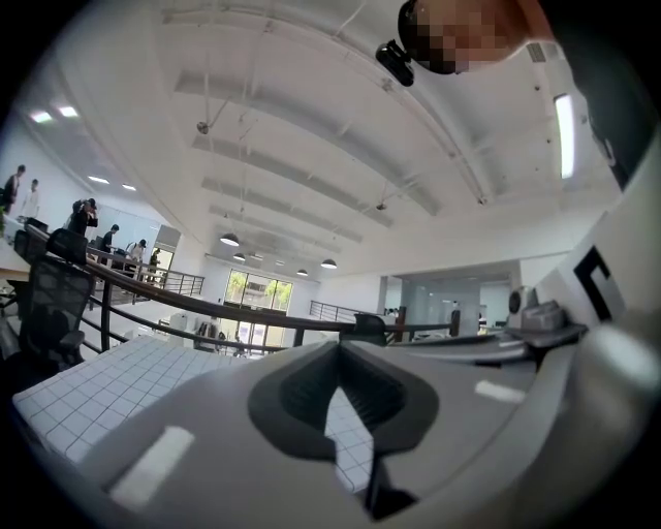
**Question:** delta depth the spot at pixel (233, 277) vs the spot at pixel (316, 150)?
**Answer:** 9.9 ft

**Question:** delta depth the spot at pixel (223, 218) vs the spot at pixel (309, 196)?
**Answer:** 2.9 ft

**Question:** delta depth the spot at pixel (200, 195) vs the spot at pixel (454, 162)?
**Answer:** 6.0 ft

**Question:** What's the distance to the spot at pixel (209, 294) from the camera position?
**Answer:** 16.9 ft

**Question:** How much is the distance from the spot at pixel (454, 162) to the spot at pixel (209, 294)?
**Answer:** 26.6 ft

